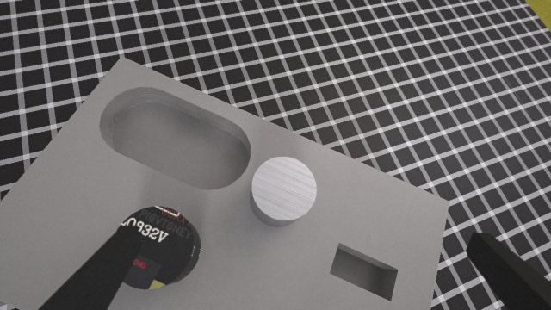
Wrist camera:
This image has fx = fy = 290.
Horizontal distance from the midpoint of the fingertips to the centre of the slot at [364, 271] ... 5 cm
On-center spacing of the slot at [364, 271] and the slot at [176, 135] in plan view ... 12 cm
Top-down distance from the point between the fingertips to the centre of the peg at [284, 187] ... 3 cm
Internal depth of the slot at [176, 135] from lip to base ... 2 cm
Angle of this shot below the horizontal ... 68°
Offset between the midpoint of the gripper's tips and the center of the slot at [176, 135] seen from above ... 8 cm
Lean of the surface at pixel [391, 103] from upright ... 90°
